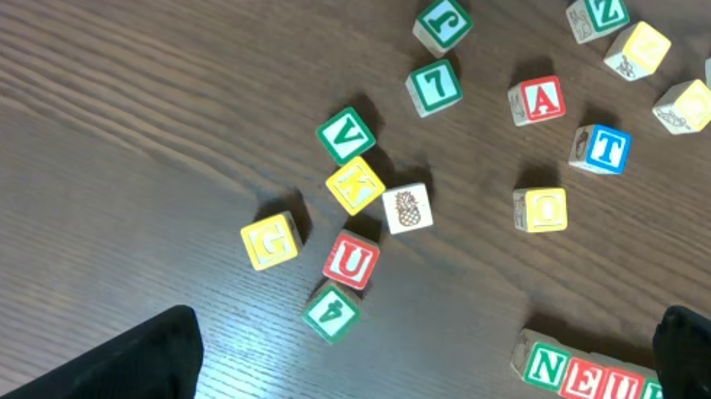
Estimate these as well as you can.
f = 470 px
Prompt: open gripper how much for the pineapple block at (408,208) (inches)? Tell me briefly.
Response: To grasp the pineapple block at (408,208), the gripper must open about 1.3 inches.

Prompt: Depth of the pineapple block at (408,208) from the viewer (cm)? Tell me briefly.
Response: The z-distance from the camera to the pineapple block at (408,208) is 32.5 centimeters.

